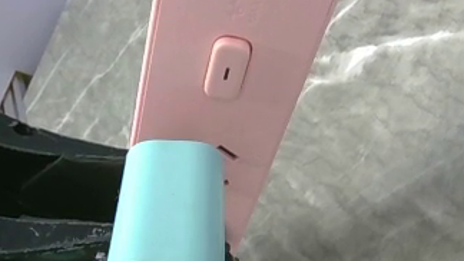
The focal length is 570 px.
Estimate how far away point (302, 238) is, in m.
0.24
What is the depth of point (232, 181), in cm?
17.6
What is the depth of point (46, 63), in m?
0.58
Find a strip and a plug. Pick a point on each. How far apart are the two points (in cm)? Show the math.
Strip: pixel (248, 19), depth ≈ 13.9 cm
Plug: pixel (168, 248), depth ≈ 12.3 cm
Offset across the image ≈ 5.9 cm
Depth offset = 13.9 - 12.3 = 1.6 cm
Straight-line distance = sqrt(offset across the image^2 + depth offset^2) = sqrt(5.9^2 + 1.6^2) = 6.1 cm
